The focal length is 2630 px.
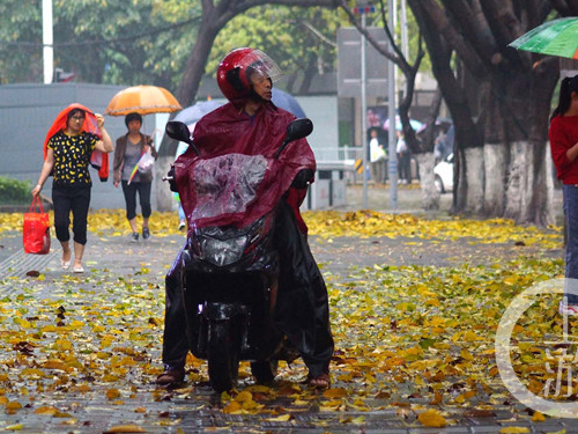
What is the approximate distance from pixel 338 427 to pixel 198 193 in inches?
74.6

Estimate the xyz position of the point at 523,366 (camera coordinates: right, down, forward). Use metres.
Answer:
(1.32, 0.84, 14.91)

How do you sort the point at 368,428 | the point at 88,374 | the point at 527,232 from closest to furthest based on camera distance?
the point at 368,428
the point at 88,374
the point at 527,232

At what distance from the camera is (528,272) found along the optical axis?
27.3 m

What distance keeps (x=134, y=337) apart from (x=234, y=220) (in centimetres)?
508

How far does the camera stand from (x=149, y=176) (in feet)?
124

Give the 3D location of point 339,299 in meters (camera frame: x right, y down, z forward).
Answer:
(0.44, 0.71, 22.89)

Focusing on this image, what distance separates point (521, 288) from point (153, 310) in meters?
4.10

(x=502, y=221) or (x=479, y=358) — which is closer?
(x=479, y=358)

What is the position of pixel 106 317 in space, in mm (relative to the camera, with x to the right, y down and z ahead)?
(-1411, 780, 20415)

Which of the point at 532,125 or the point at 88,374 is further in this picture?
the point at 532,125

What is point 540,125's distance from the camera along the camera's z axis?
44.8 m

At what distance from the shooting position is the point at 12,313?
21019mm

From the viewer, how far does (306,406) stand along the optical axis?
13.0 meters

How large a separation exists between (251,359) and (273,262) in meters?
0.52

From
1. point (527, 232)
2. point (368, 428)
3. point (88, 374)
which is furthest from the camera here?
point (527, 232)

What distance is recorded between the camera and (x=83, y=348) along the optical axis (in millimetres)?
16967

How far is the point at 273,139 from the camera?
13.8m

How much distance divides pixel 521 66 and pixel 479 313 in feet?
79.0

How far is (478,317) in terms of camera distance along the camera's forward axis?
65.2ft

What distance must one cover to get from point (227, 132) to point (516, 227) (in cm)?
3115

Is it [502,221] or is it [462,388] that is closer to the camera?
[462,388]

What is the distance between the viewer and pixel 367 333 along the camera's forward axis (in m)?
18.6
